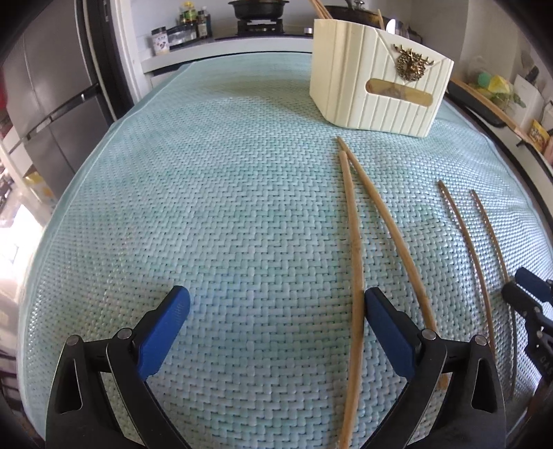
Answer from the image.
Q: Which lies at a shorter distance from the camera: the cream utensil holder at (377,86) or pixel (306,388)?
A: pixel (306,388)
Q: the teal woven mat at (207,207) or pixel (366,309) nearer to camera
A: pixel (366,309)
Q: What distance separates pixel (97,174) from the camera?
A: 18.4 centimeters
